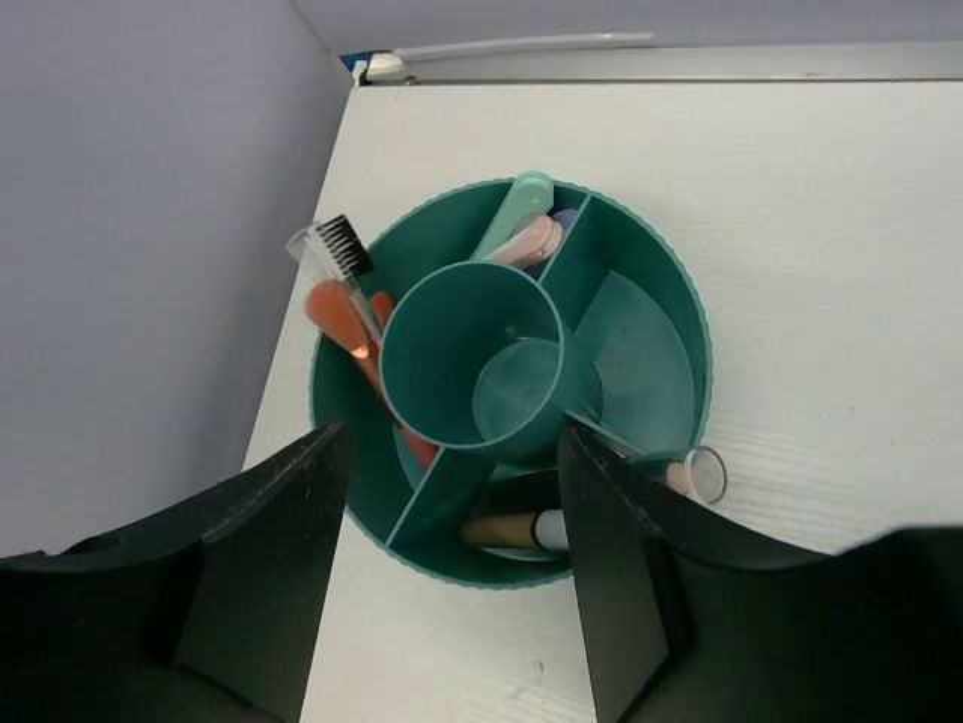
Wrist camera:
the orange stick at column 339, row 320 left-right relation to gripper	left
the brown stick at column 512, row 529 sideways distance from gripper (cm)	right by 1.8
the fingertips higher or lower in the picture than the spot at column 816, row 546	higher
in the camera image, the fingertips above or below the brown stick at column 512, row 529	above
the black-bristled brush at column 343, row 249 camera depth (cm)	22.3
